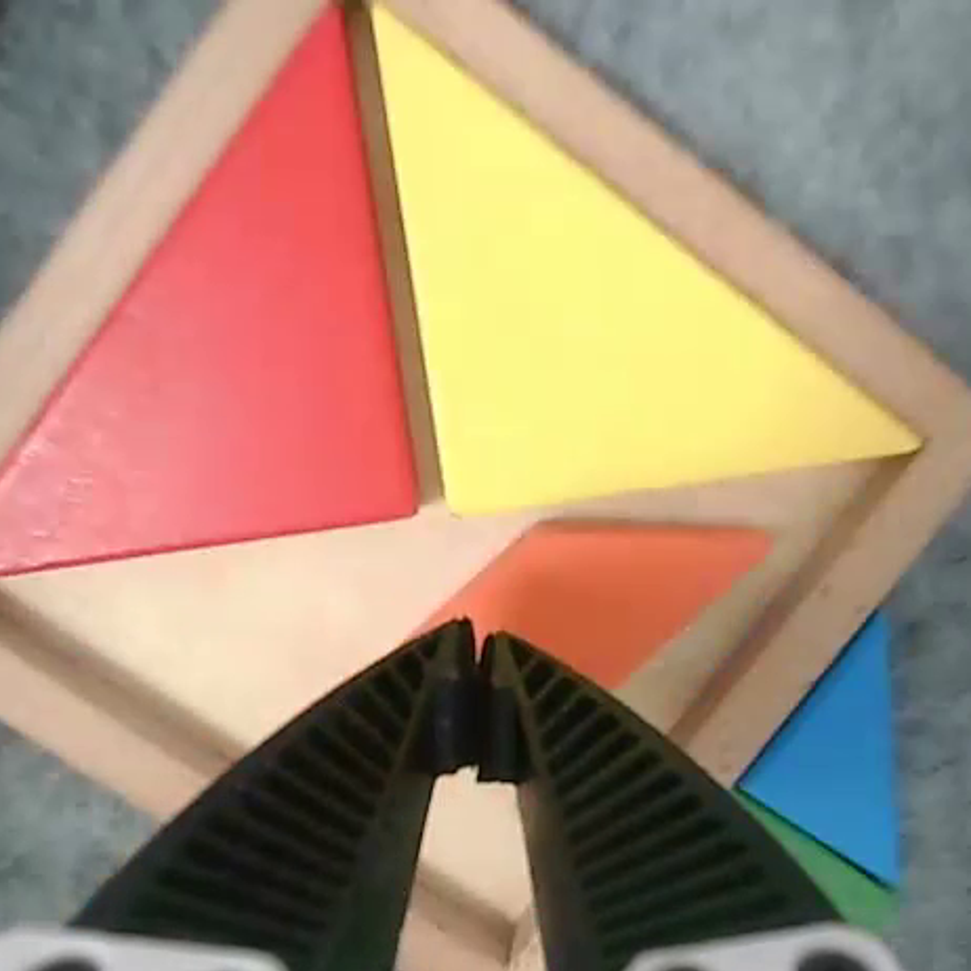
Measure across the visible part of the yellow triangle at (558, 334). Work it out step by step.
Actual size ≈ 4.5 cm
Edges: (444, 477), (648, 223)
Size in the image = √((648 − 444)² + (477 − 223)²) = 326 px
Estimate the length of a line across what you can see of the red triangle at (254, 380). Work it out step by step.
Actual size ≈ 4.7 cm
Edges: (129, 292), (414, 493)
Size in the image = √((414 − 129)² + (493 − 292)²) = 349 px
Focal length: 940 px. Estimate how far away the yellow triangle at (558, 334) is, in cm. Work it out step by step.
Depth = focal length × actual size ÷ size in the image = 940 × 4.5 ÷ 326 = 13.0 cm
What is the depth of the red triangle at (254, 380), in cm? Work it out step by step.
Depth = focal length × actual size ÷ size in the image = 940 × 4.7 ÷ 349 = 12.7 cm
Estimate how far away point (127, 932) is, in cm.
7.6
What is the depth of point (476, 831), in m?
0.151
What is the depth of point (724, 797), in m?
0.094
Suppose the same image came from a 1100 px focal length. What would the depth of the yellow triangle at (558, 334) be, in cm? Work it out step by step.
Depth = focal length × actual size ÷ size in the image = 1100 × 4.5 ÷ 326 = 15.2 cm
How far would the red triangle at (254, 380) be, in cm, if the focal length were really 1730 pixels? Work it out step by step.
Depth = focal length × actual size ÷ size in the image = 1730 × 4.7 ÷ 349 = 23.3 cm
